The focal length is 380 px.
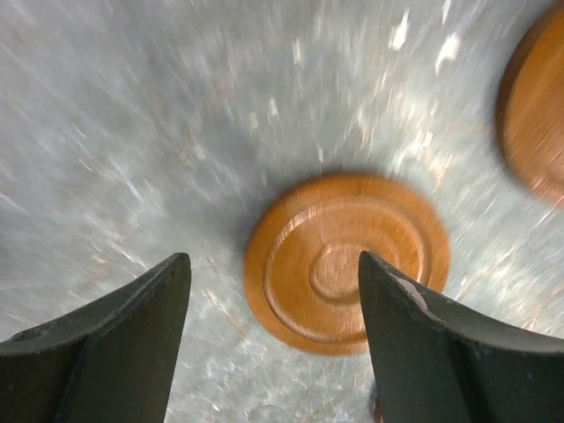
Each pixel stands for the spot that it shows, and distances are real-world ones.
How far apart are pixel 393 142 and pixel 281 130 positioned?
5.6cm

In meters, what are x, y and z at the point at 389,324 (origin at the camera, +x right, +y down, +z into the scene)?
(0.031, 0.032, 0.109)

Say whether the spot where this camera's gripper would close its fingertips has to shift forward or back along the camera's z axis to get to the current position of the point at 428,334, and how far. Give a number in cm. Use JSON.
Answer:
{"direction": "back", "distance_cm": 6.8}

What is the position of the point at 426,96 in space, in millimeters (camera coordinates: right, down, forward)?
(68, -55, 181)

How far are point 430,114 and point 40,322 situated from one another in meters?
0.24

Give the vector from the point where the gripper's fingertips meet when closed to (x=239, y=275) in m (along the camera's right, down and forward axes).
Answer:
(-0.020, 0.016, 0.060)

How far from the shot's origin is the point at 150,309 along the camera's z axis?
0.328ft

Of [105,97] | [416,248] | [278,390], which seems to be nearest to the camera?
[105,97]

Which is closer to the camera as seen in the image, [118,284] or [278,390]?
[118,284]

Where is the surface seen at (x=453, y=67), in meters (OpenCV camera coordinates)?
(0.080, -0.067, 0.177)

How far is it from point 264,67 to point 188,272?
9.6cm

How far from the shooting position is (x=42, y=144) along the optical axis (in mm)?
175

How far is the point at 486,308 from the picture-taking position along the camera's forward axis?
23.3 centimetres

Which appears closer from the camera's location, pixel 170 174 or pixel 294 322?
pixel 170 174

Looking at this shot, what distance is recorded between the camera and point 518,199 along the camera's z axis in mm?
206

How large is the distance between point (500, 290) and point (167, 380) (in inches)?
7.91

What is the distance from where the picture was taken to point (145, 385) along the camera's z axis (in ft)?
0.32

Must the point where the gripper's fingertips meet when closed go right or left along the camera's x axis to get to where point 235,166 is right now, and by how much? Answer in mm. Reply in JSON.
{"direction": "left", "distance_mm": 19}

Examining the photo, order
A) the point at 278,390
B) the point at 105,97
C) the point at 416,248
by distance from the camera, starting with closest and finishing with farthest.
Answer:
the point at 105,97, the point at 416,248, the point at 278,390

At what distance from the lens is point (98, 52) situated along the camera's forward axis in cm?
16.2

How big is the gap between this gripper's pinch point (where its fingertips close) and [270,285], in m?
0.06

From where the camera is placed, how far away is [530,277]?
0.23m

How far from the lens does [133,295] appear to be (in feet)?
0.32

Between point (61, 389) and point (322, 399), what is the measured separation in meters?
0.22

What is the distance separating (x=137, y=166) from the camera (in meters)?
0.18

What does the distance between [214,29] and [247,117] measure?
4.0 centimetres
